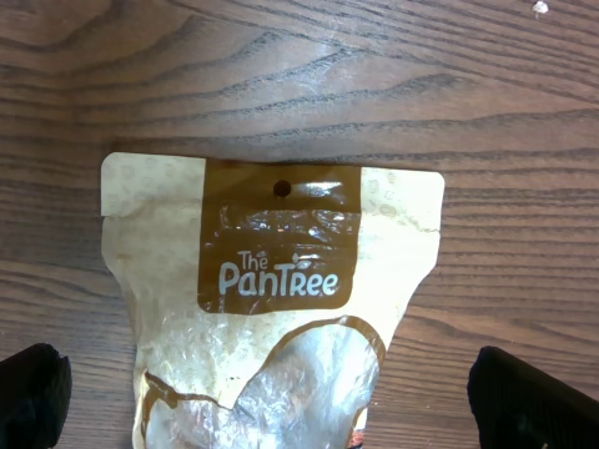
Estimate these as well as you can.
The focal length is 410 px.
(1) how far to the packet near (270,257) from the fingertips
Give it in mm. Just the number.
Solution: 81
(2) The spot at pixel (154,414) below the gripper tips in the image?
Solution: yes
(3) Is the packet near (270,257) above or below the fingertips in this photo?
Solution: above
